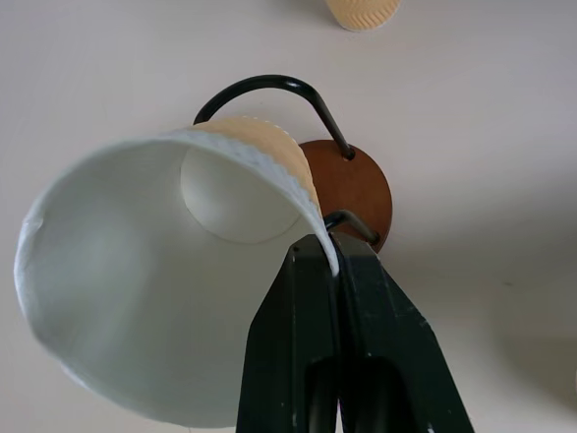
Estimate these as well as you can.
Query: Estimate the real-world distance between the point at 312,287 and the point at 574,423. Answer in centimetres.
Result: Roughly 26 centimeters in a straight line.
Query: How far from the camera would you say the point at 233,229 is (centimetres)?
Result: Estimated at 17 centimeters.
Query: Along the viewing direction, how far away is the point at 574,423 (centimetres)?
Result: The point at 574,423 sits about 23 centimeters away.
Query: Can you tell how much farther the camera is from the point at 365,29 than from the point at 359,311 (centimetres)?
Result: 24 centimeters more distance.
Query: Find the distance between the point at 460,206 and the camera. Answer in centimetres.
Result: The depth is 27 centimeters.
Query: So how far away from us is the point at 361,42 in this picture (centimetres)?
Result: The depth is 30 centimeters.
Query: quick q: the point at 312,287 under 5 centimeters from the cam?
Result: no
